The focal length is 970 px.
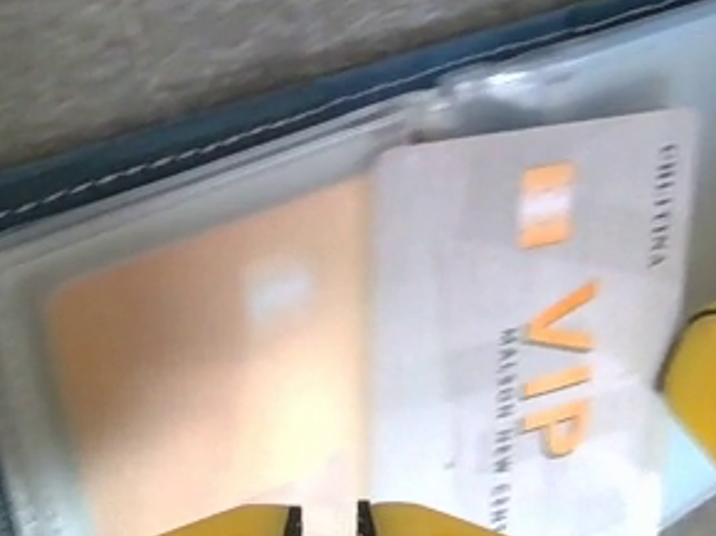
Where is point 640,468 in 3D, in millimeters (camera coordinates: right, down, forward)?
(45, 32, 161)

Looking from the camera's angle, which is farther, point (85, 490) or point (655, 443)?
point (655, 443)

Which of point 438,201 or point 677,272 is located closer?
point 438,201

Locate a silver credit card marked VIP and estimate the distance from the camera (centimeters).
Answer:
(527,334), 13.7 centimeters

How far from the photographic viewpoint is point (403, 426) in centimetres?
13.1

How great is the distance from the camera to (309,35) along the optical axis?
11.2 cm

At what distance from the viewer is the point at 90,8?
0.311ft

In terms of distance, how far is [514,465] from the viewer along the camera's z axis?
14.4cm

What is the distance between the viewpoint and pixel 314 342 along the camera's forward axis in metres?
0.12

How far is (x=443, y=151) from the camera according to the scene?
0.399 ft

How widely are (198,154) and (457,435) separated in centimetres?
5.6

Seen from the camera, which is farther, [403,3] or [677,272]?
[677,272]

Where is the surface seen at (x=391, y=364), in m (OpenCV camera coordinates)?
(0.004, 0.012, 0.127)

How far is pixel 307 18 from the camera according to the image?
0.365ft

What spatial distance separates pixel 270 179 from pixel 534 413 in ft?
0.19

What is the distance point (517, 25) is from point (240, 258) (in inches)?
2.05

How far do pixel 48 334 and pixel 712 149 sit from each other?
0.11 metres

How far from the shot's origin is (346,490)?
130 mm

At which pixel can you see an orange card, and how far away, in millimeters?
(181, 334), 109 millimeters
